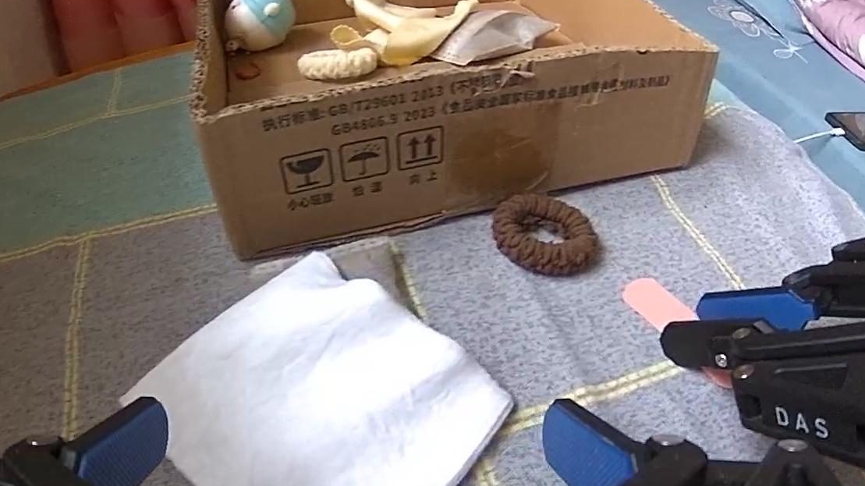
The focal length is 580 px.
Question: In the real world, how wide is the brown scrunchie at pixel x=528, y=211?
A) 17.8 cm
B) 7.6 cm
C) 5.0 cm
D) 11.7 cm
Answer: C

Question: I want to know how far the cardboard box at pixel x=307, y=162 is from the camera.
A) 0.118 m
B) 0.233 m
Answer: B

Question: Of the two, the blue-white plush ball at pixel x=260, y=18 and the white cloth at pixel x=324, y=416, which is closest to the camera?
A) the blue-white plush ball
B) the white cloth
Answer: B

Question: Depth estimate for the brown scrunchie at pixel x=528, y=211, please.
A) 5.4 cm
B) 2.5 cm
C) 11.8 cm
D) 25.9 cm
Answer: D

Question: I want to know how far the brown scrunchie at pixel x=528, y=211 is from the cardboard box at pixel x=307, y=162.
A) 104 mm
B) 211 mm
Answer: A

